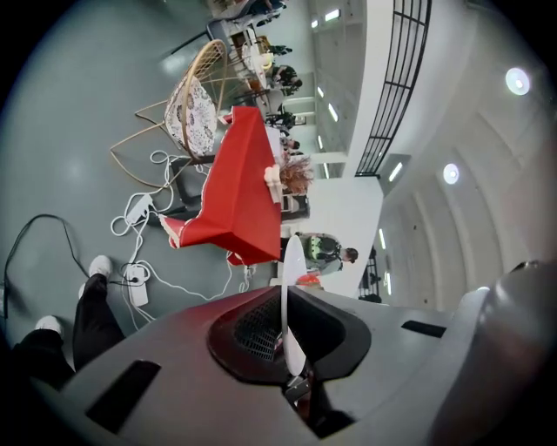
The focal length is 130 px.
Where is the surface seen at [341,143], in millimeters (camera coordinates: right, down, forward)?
(1905, -2502, 3631)

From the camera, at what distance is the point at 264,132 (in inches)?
26.45

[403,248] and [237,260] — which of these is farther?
[403,248]

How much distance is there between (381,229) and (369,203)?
6.711ft

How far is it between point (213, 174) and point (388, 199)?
19.696 ft

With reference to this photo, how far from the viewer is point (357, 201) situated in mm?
3604

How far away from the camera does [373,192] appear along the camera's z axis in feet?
11.922

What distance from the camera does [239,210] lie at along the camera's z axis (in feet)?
1.273

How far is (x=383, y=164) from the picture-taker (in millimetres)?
3633

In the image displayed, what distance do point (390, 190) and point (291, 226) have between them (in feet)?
13.942

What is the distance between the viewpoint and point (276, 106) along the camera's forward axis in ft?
6.021

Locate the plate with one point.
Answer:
(286, 282)

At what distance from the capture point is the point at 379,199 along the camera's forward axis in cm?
353.9

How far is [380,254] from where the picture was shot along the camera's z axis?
445.7cm

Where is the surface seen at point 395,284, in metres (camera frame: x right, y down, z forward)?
(4.271, 2.354, 3.761)

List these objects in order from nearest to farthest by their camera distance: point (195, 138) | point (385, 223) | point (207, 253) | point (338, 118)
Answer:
point (195, 138), point (207, 253), point (338, 118), point (385, 223)

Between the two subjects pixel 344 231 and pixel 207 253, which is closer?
pixel 207 253

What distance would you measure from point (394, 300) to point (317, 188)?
5141 mm
